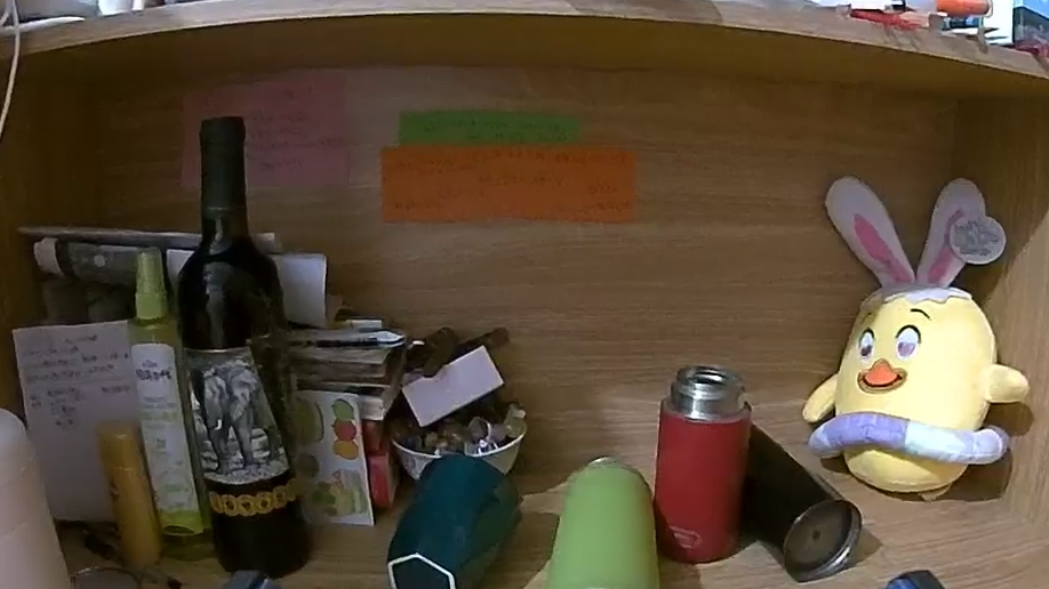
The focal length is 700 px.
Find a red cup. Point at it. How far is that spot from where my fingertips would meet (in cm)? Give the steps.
Where the fingertips would meet: pixel (582, 563), depth ≈ 13.1 cm
Red cup: pixel (702, 466), depth ≈ 44.7 cm
Ahead = object depth − fingertip depth = 44.7 − 13.1 = 31.6 cm
Right of the fingertips ≈ 7.7 cm
Down from the fingertips ≈ 2.1 cm
Total distance = √(ahead² + right² + down²) = √(31.6² + 7.7² + 2.1²) = 32.6 cm
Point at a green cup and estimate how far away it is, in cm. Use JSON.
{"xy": [599, 578], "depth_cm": 34.5}
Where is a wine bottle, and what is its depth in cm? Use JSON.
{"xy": [237, 372], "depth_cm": 37.8}
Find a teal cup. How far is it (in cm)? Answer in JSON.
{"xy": [454, 534], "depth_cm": 40.0}
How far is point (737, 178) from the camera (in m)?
0.58
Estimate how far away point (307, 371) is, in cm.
46.2
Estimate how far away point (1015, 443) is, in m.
0.53
